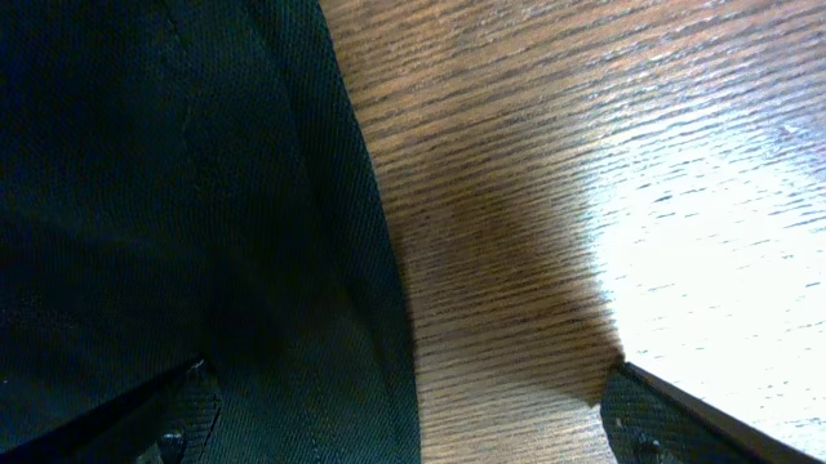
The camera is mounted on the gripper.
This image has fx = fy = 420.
Straight-line range from the fingertips to the fabric @ x=196, y=244: 0.06 metres.
